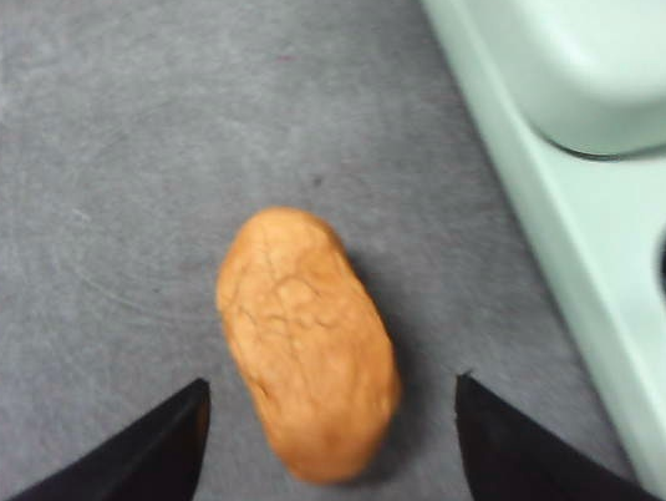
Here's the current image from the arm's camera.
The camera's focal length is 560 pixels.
As for the spot at (390,319) and the spot at (148,6), the farther away is the spot at (148,6).
Measured point to point, the spot at (237,315) and the spot at (147,71) are 0.147 metres apart.
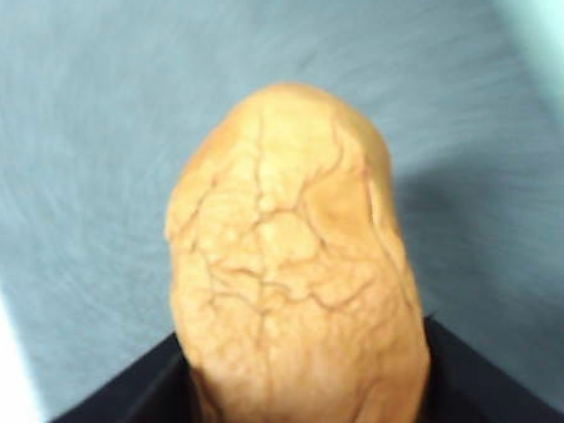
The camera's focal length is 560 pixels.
As for the spot at (341,416) and the spot at (488,181), the farther away is the spot at (488,181).
Measured point to point, the spot at (348,337) and the spot at (353,167) are 0.031 metres apart.
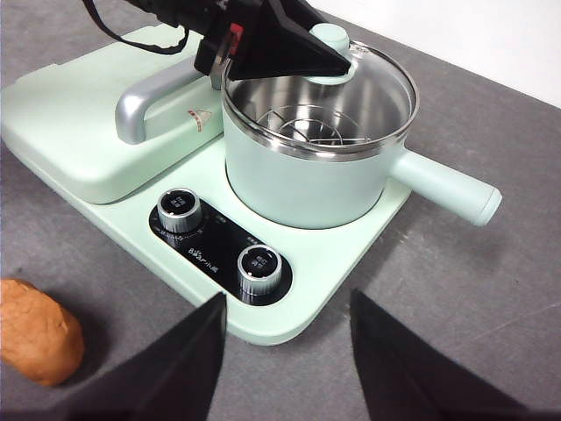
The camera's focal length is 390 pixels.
As for the spot at (464,190) and the spot at (107,104), the farther away is the spot at (107,104).
Measured point to point, the spot at (464,190) and the spot at (520,231) are 0.184 metres apart.
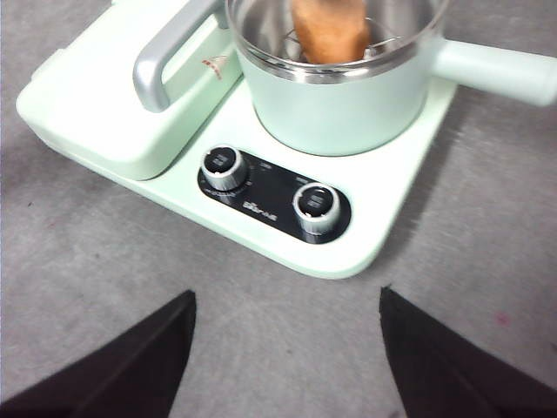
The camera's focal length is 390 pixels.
As for the spot at (394,248) and the spot at (146,338), the farther away is the spot at (394,248).
Measured point to point, the spot at (463,401) and the spot at (146,338) are 0.068 metres apart.
